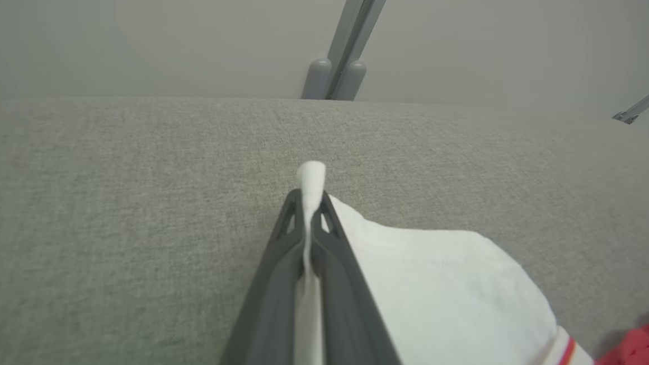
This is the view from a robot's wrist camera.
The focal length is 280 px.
Report the depth value at the spot at pixel column 407, row 90.
A. 12 inches B. 44 inches C. 85 inches D. 23 inches
Answer: D.
Report the depth value at the spot at pixel column 26, row 32.
A. 5 inches B. 12 inches
Answer: B.
Report the depth value at the spot at pixel column 413, row 140.
A. 19 inches B. 8 inches C. 12 inches D. 29 inches
Answer: B.
Report the depth value at the spot at pixel column 455, row 94.
A. 14 inches B. 43 inches C. 75 inches D. 24 inches
Answer: D.
Report the depth value at the spot at pixel column 362, row 117.
A. 8 inches B. 14 inches C. 2 inches D. 4 inches
Answer: A.
